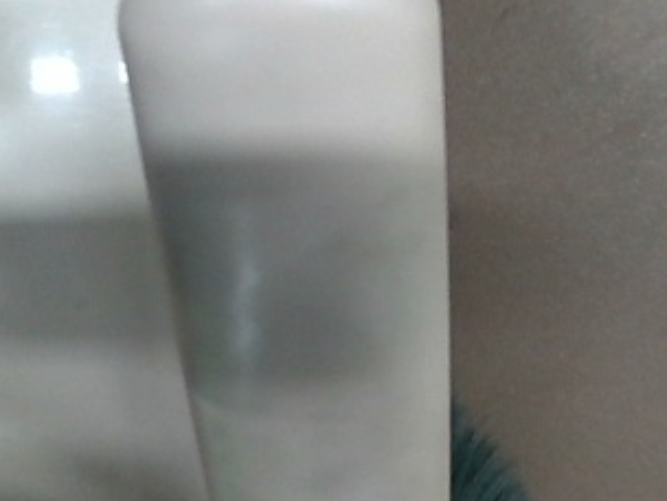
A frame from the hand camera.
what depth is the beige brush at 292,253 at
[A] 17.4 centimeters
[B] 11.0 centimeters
B
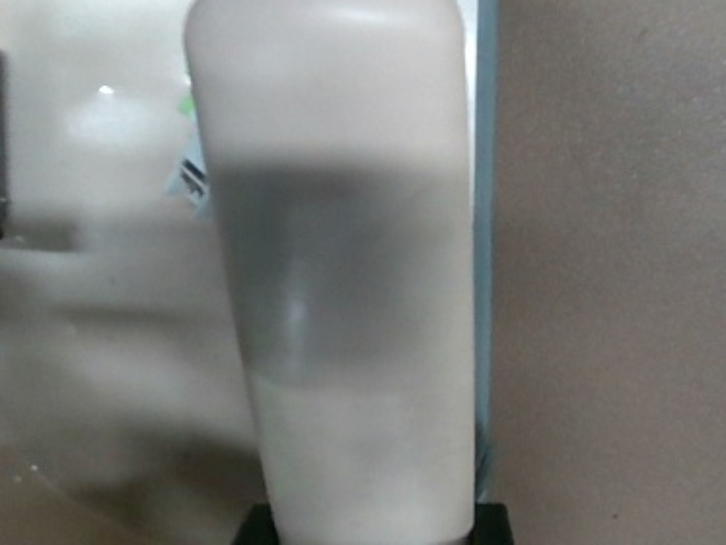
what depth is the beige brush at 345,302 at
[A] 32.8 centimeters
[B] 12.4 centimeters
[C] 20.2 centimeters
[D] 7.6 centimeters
B
